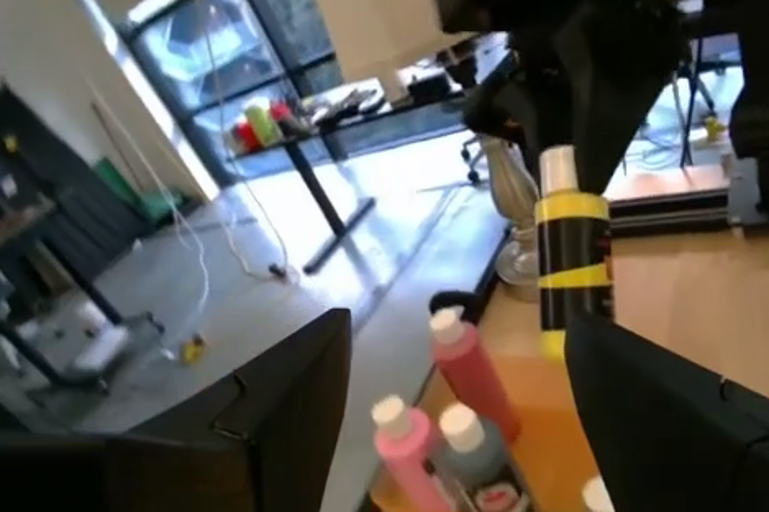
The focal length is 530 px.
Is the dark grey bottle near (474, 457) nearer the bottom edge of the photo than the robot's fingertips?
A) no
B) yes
B
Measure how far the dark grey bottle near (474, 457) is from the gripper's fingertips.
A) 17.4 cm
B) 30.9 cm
B
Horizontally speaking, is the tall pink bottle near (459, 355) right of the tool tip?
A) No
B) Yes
B
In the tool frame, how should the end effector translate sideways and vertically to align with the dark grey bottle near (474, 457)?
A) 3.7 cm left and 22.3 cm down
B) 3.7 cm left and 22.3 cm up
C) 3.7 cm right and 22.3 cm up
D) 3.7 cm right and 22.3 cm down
D
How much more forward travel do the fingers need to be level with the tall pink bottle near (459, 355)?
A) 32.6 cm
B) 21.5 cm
A
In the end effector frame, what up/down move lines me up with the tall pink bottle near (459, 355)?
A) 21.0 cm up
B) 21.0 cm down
B
